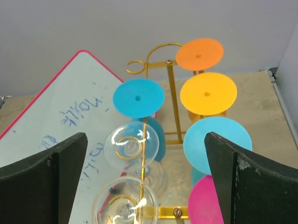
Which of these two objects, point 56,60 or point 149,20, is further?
point 56,60

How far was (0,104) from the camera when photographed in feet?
3.081

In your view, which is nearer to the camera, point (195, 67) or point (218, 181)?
point (218, 181)

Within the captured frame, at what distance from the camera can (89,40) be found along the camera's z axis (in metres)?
0.665

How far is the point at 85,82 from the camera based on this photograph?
54.6 cm

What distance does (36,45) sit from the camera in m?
0.695

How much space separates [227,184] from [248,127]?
55.1 cm

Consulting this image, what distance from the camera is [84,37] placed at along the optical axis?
2.144ft

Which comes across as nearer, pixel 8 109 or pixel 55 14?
pixel 55 14

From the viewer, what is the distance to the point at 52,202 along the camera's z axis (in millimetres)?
95

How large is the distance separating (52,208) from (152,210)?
12.5 cm

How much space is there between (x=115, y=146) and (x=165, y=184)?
1.136ft

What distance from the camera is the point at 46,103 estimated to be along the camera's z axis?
48.8 centimetres

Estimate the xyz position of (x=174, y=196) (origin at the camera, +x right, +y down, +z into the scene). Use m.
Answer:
(0.066, 0.222, 0.526)

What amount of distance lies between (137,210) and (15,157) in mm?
374

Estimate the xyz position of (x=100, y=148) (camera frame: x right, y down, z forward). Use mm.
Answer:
(-131, 98, 541)

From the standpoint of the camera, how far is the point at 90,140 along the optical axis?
0.531 metres
